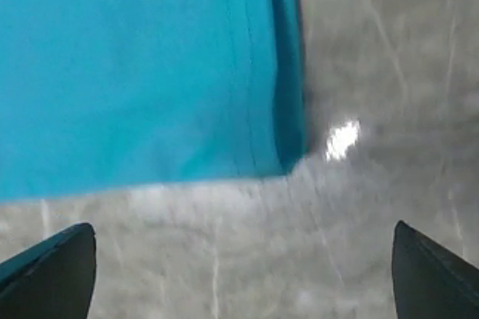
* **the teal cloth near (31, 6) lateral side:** Left.
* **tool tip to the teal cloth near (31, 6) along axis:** 9 cm.
